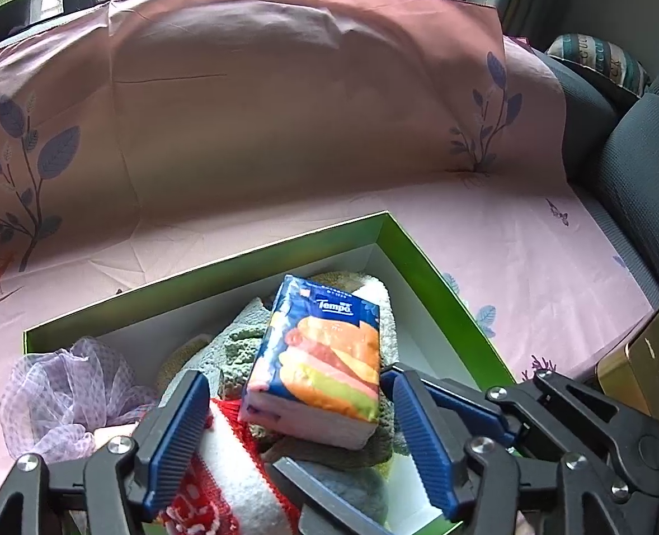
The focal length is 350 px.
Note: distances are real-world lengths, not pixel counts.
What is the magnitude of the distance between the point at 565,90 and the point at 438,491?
0.727m

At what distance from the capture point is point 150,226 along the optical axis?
0.997 feet

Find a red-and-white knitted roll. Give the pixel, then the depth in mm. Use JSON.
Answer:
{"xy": [237, 506], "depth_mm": 86}

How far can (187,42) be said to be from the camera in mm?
264

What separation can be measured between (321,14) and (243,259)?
0.309m

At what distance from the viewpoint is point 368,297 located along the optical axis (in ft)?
0.743

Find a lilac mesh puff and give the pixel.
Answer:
[64,399]

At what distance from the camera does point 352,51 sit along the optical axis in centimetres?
33.3

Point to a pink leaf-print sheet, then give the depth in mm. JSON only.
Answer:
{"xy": [528, 237], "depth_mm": 397}

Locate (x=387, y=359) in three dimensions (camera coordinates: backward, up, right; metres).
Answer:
(-0.199, -0.054, 0.035)

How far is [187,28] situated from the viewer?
10.26 inches

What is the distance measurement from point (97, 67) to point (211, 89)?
12.2cm

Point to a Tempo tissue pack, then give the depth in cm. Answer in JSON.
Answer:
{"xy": [321, 360], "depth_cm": 12.3}

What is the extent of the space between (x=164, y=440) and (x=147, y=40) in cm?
34.5

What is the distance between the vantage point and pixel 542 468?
0.213ft

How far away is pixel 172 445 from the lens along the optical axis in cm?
7.6

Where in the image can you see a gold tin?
(651, 372)

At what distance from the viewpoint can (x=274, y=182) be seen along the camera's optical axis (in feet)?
1.217

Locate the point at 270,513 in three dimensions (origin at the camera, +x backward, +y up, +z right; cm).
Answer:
(-8.9, -7.9, -1.8)

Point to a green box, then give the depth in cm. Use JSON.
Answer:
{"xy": [422, 260], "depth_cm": 23.7}

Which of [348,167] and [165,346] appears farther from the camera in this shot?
[348,167]

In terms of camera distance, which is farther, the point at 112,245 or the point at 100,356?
the point at 112,245

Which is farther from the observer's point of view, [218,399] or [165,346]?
[165,346]
